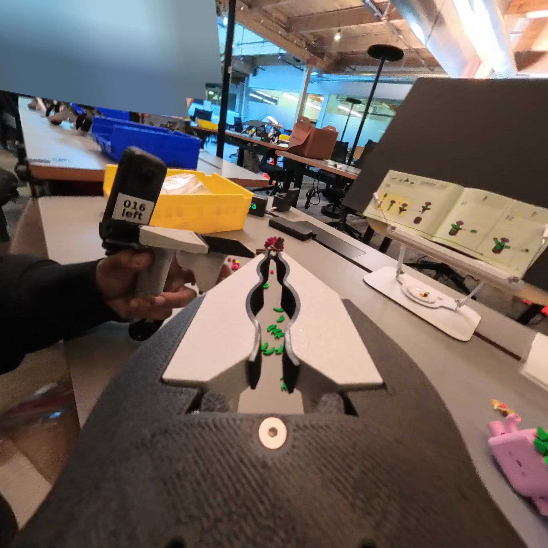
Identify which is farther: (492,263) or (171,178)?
(171,178)

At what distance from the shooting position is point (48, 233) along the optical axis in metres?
0.433

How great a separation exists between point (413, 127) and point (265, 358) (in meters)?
0.524

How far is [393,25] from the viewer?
4528 mm

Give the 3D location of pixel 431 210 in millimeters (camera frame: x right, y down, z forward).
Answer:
(288, -116, 421)

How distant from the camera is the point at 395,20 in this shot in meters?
4.332

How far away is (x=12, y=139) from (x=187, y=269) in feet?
8.684

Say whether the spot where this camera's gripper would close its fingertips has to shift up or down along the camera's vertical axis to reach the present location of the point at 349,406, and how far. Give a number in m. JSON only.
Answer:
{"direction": "down", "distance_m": 0.049}

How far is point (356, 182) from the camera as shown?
20.34 inches

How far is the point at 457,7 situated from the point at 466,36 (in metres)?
1.069

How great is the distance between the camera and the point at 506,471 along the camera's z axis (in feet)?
0.774

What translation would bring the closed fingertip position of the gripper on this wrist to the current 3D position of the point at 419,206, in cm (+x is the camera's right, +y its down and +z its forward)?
(27.4, -11.3, 28.1)

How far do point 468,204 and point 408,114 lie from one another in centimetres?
23.1

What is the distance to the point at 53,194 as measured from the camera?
60.5 centimetres

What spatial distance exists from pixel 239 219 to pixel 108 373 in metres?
0.453

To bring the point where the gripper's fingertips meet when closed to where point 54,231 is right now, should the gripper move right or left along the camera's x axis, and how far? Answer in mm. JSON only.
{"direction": "left", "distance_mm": 423}

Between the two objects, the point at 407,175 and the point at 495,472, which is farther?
the point at 407,175

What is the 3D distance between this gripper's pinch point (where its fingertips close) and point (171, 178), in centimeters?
57.1

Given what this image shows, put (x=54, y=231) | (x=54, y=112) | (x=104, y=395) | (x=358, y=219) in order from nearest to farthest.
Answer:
(x=104, y=395), (x=54, y=231), (x=54, y=112), (x=358, y=219)

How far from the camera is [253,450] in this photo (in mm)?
47

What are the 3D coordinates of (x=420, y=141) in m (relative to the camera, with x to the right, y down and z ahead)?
(0.287, -0.258, 0.450)

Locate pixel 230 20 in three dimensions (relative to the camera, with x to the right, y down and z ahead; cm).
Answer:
(-24.4, -142.1, 128.7)

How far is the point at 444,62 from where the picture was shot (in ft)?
12.513

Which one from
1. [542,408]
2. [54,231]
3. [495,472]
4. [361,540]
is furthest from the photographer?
[54,231]

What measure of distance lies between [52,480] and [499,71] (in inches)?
277.25

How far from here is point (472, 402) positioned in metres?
0.313

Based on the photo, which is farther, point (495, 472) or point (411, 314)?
point (411, 314)
